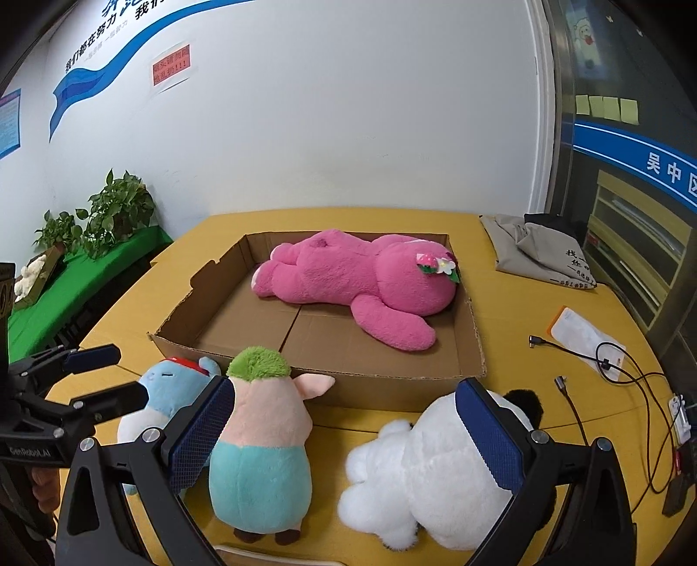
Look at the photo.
(1) Q: distance between the spot at (x=240, y=162) and the spot at (x=405, y=138) (cm)?
Solution: 59.9 cm.
(2) Give the depth of the spot at (x=526, y=221) relative to the camera. [cm]
Solution: 67.3 cm.
(3) What's the distance between the spot at (x=160, y=119) and the spot at (x=501, y=250) (cm)?
Solution: 134.0 cm.
(4) Say the depth of the spot at (x=407, y=401). [cm]
Solution: 28.5 cm.
(5) the spot at (x=405, y=138) or the spot at (x=194, y=390) nearer to camera
Solution: The spot at (x=194, y=390).
(6) Depth-wise, the spot at (x=501, y=250) or the spot at (x=240, y=162): which comes first?
Solution: The spot at (x=501, y=250).
(7) How distant is the spot at (x=526, y=221) from the spot at (x=407, y=401) (cm)?
Solution: 72.9 cm.
(8) Has the spot at (x=160, y=119) got more than 40 cm of space between it and the camera?
Solution: Yep.
